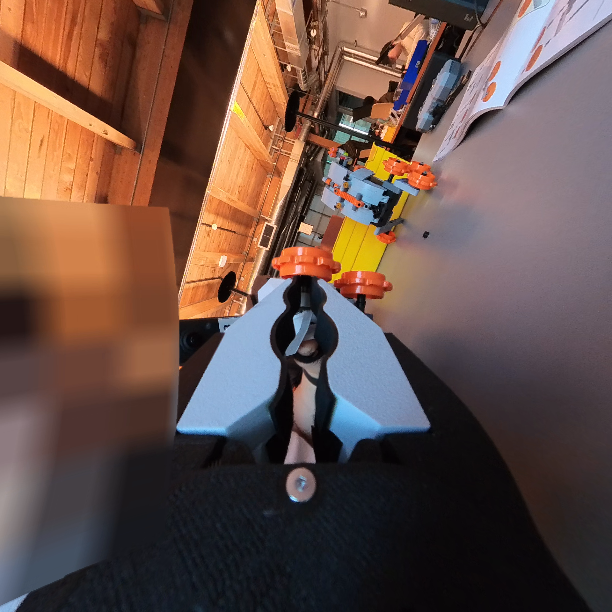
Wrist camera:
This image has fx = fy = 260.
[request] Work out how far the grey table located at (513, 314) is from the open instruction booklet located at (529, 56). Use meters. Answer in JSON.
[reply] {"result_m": 0.219}
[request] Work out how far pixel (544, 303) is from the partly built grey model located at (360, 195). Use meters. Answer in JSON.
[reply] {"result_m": 0.318}
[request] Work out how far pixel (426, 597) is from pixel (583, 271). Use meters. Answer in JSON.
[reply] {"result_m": 0.119}
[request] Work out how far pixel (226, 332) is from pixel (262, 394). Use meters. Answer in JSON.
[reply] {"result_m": 0.033}
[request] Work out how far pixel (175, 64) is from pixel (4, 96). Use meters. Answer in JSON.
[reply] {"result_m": 1.459}
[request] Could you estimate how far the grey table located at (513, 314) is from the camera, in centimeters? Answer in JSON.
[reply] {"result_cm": 12.2}
